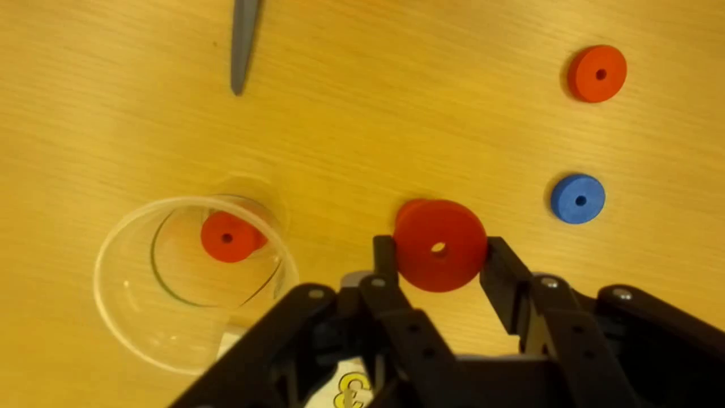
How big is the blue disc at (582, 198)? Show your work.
Actual size ≈ 3.9 cm
Edge pixels: (551, 198), (604, 198)
Size in pixels = 604 - 551 = 53 px
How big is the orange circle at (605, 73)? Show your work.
Actual size ≈ 3.8 cm
Edge pixels: (568, 73), (626, 73)
Size in pixels = 626 - 568 = 58 px
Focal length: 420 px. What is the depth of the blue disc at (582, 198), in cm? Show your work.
Distance from the camera = focal length · actual size / size in pixels = 420 · 3.9 / 53 = 30.9 cm
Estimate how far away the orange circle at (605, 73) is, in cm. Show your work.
Distance from the camera = focal length · actual size / size in pixels = 420 · 3.8 / 58 = 27.5 cm
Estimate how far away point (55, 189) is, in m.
0.28
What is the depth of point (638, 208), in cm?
31.6
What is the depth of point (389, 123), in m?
0.28
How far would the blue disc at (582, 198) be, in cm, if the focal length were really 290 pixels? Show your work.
Distance from the camera = focal length · actual size / size in pixels = 290 · 3.9 / 53 = 21.3 cm
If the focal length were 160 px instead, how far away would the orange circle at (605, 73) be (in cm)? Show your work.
Distance from the camera = focal length · actual size / size in pixels = 160 · 3.8 / 58 = 10.5 cm
